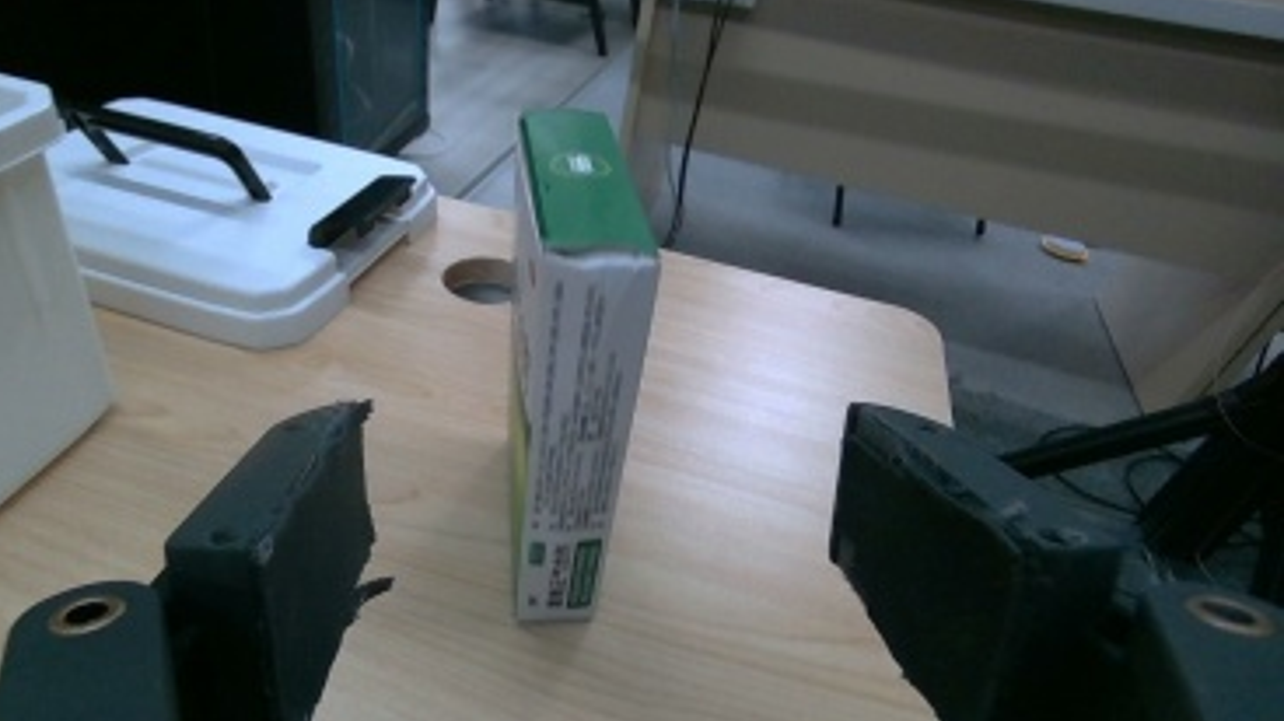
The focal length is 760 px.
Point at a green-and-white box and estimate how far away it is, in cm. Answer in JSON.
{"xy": [586, 243], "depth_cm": 17.1}
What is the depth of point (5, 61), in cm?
118.9
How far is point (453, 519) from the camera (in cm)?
29.1
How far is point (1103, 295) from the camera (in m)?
1.804
